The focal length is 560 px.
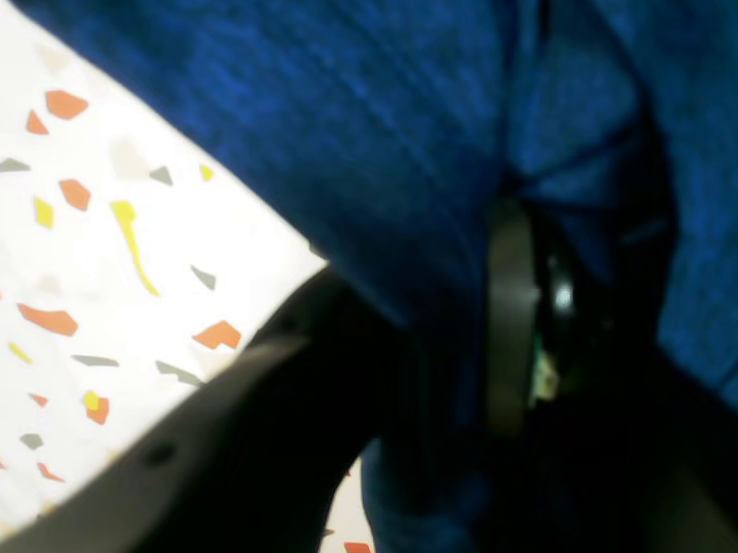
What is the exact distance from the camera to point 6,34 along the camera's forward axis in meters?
0.158

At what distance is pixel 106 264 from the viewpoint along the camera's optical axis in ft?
0.602

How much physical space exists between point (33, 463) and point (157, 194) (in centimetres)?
14.6

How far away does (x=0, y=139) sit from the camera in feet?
0.573

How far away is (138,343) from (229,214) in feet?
0.208

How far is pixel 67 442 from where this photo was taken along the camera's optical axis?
9.15 inches

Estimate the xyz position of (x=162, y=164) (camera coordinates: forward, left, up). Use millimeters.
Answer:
(160, 54, 30)

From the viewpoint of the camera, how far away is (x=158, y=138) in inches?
6.17

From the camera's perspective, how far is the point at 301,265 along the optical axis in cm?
15.8

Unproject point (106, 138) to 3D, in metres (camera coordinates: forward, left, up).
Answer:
(0.163, 0.069, 0.037)

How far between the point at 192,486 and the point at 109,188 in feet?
0.426

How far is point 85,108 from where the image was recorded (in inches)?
6.31

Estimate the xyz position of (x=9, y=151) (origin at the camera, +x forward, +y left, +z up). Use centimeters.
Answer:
(17.6, 10.0, 3.6)

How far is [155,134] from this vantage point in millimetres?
156

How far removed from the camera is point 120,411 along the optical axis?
0.214 m

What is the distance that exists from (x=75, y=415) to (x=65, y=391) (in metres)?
0.011
